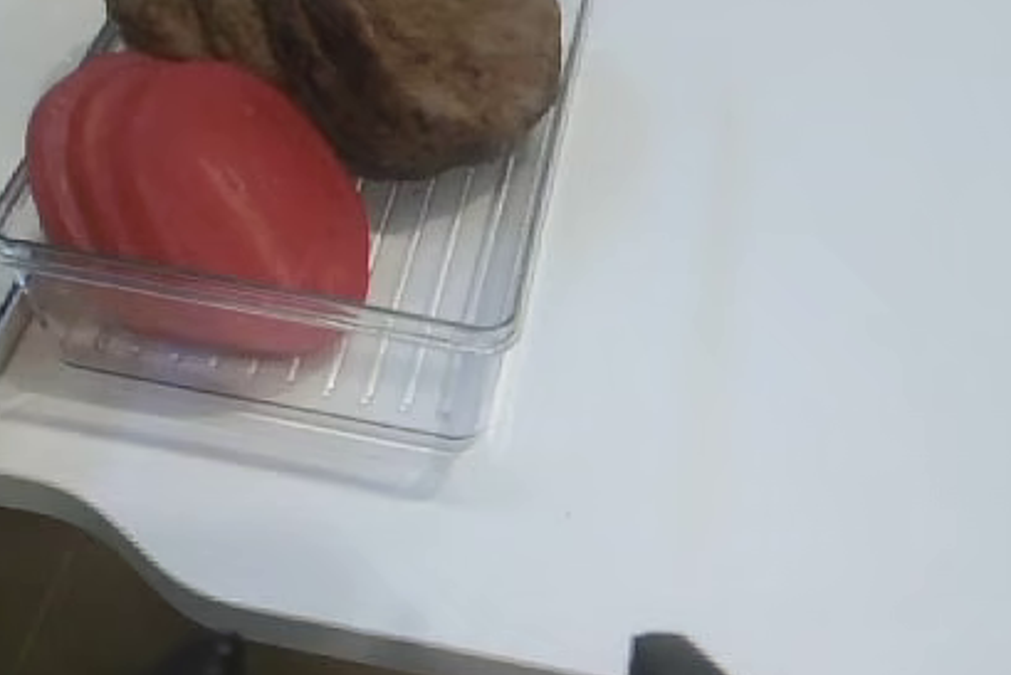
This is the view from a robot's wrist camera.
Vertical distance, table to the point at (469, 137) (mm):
30
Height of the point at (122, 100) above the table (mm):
62
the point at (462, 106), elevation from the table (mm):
38
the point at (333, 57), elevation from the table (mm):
49
